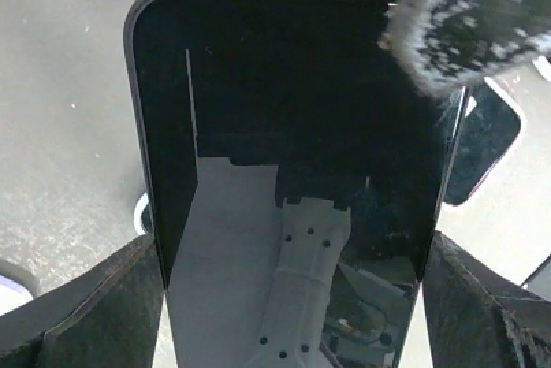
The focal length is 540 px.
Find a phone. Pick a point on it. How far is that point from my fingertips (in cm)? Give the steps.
Where the fingertips would meet: pixel (293, 249), depth ≈ 14.9 cm
Phone: pixel (297, 155), depth ≈ 12.1 cm
Ahead = object depth - fingertip depth = 12.1 - 14.9 = -2.8 cm
Right of the fingertips ≈ 0.1 cm
Down from the fingertips ≈ -2.5 cm
Distance = √(ahead² + right² + down²) = √((-2.8)² + 0.1² + (-2.5)²) = 3.8 cm
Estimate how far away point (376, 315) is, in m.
0.150
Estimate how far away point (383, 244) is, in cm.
13.6
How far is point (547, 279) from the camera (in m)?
0.360
